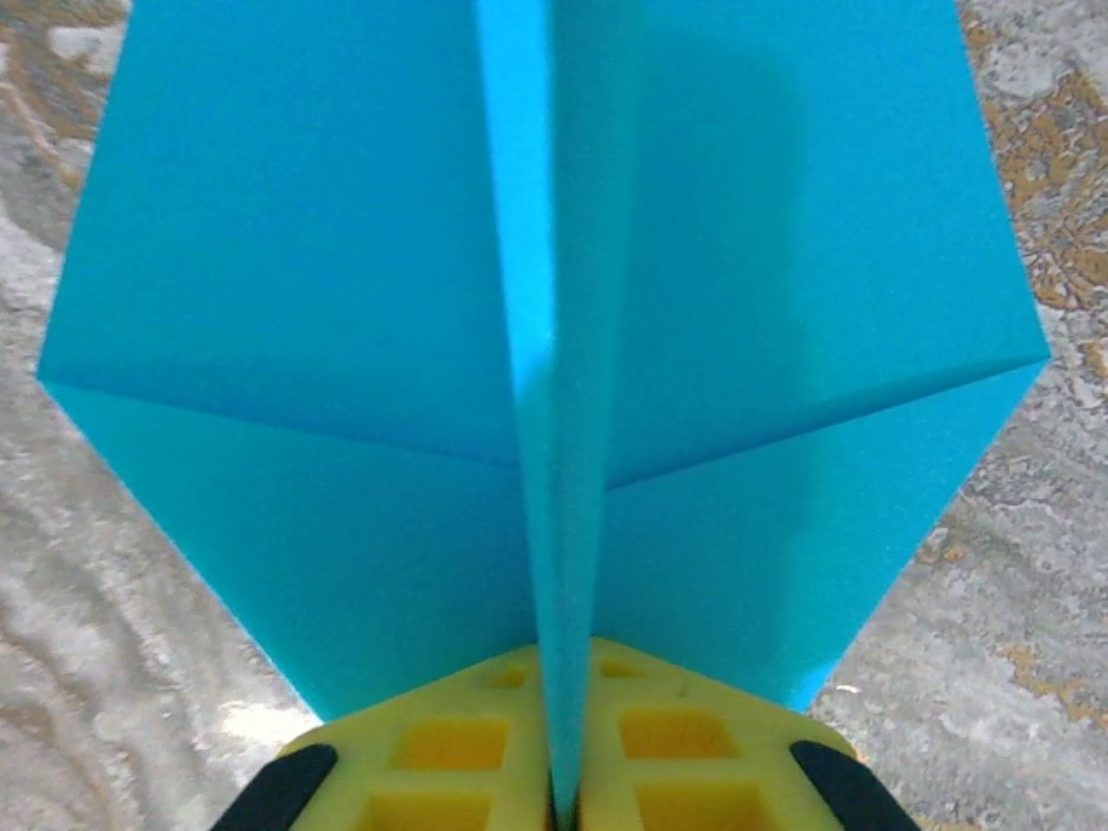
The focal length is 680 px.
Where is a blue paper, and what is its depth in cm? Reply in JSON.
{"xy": [490, 328], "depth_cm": 7.4}
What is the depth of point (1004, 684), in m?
0.107
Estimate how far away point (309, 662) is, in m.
0.083
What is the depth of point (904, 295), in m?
0.077
